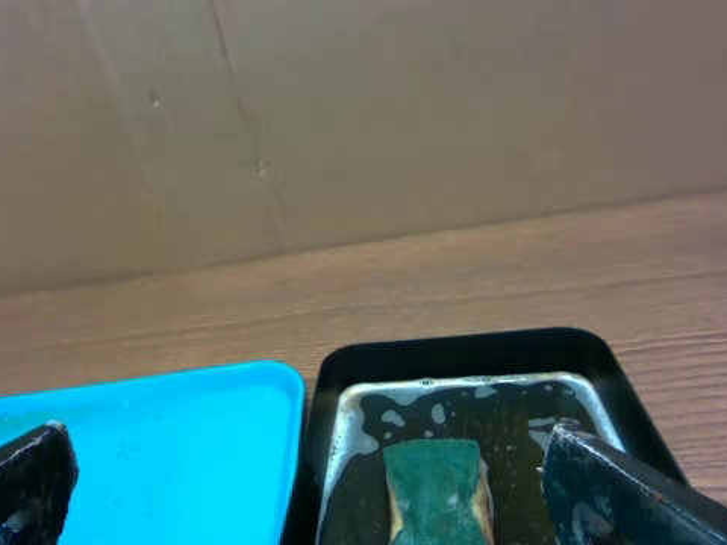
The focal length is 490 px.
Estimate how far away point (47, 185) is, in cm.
66.3
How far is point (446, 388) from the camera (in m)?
0.351
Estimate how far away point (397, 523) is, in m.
0.245
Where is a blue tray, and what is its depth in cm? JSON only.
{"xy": [184, 436], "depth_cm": 37.6}
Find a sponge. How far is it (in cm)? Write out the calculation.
Location: (436, 467)
Endpoints: (390, 495), (488, 490)
Size in pixels = √((488 - 390)² + (495 - 490)²) = 98 px
True size ≈ 5.1 cm
Distance = focal length × true size / size in pixels = 490 × 5.1 / 98 = 25.5 cm
